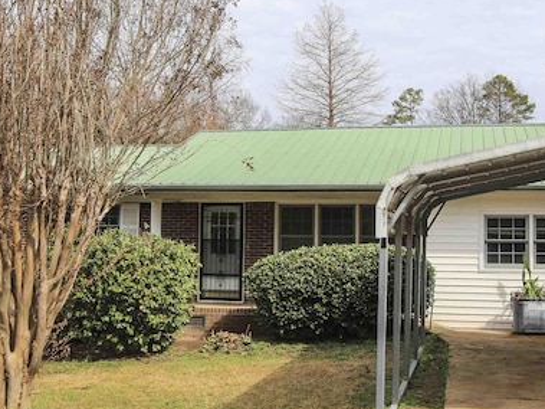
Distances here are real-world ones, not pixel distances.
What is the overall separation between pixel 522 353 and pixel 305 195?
17.4 ft

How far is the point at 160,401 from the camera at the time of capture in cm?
955

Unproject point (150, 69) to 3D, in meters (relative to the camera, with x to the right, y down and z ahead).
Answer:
(-1.26, -1.39, 8.05)

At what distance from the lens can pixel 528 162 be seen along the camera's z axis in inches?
331

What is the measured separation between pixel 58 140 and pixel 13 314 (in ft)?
5.71

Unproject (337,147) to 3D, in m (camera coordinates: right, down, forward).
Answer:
(1.43, -1.26, 17.27)

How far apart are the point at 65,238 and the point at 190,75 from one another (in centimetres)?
213

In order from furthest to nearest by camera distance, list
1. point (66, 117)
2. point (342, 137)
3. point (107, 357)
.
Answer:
point (342, 137) > point (107, 357) > point (66, 117)

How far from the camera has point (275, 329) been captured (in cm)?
1340

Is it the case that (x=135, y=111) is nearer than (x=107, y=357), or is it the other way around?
(x=135, y=111)

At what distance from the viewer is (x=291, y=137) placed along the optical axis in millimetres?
18568

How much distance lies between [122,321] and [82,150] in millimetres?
5517

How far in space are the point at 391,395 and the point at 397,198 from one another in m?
2.50

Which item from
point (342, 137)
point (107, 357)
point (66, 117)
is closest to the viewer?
point (66, 117)

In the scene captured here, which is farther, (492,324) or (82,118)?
(492,324)

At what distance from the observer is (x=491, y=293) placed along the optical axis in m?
14.9

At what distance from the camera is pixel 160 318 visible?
40.8 ft

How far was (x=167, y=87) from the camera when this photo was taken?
27.1 ft

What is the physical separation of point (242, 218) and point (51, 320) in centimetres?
840

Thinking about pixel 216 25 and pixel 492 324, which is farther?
pixel 492 324

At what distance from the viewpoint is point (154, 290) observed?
12299mm

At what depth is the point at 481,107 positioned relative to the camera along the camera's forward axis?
49.2 metres

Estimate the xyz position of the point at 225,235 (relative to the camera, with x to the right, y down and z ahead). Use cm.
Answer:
(-98, 64, 1605)
